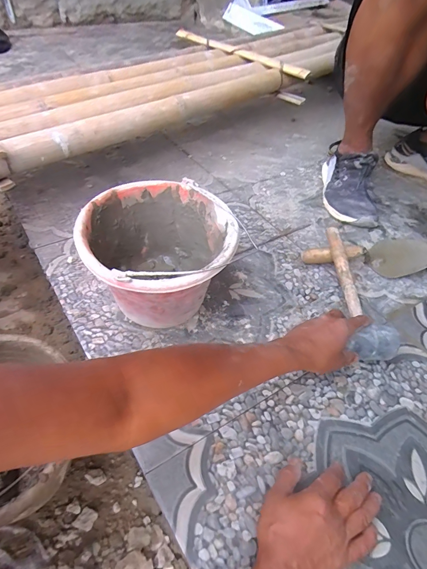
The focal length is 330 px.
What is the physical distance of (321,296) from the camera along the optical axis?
2.125 feet

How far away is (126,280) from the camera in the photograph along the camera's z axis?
0.411 m

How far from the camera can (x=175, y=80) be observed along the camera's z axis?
84.4 centimetres

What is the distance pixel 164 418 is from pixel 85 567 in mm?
356

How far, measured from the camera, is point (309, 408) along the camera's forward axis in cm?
48.5

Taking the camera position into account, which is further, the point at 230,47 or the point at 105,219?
the point at 230,47

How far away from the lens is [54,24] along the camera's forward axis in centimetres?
144.1

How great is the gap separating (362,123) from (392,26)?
192mm

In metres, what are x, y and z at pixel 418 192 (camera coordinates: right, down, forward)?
(0.534, -0.235, 0.918)

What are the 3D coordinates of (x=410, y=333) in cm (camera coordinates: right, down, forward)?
(34.8, 8.9, 60.1)

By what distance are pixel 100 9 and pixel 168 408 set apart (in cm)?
178.5

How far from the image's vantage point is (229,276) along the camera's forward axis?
0.658 m

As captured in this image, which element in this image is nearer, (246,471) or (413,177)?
(246,471)

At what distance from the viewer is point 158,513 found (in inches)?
20.42

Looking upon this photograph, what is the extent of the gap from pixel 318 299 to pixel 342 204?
0.290m

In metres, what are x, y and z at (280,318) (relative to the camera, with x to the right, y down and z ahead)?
(0.119, 0.063, 0.600)

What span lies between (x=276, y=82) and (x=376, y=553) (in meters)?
1.012

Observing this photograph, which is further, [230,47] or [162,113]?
[230,47]

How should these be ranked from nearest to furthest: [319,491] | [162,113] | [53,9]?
1. [319,491]
2. [162,113]
3. [53,9]

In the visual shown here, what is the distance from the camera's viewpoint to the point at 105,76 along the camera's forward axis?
29.85 inches

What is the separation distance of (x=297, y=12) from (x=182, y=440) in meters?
1.853

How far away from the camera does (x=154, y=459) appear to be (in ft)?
1.355

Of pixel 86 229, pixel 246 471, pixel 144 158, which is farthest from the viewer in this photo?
pixel 144 158
